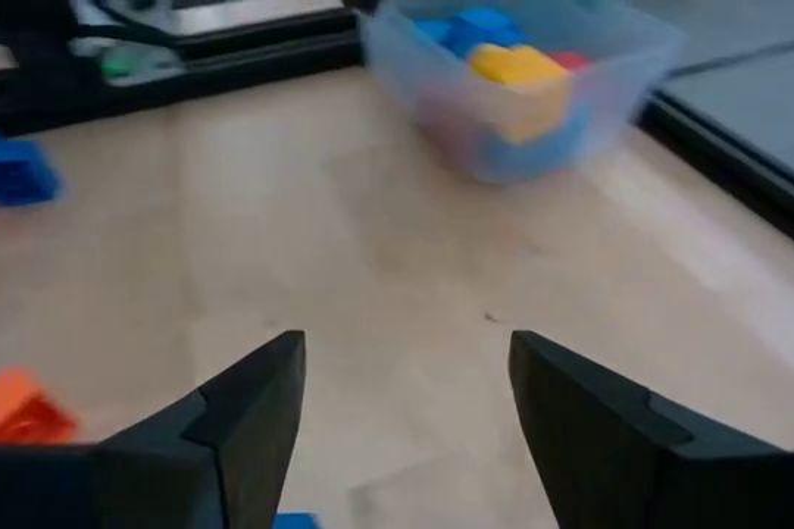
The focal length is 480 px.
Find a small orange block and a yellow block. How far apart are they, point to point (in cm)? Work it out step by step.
Small orange block: pixel (9, 413), depth ≈ 16.4 cm
Yellow block: pixel (528, 112), depth ≈ 24.4 cm
Offset across the image ≈ 24.5 cm
Depth offset = 24.4 − 16.4 = 8.0 cm
Straight-line distance = √(offset across the image² + depth offset²) = √(24.5² + 8.0²) = 25.8 cm
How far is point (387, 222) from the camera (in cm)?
26.5
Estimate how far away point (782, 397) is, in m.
0.19
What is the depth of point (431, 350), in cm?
21.0
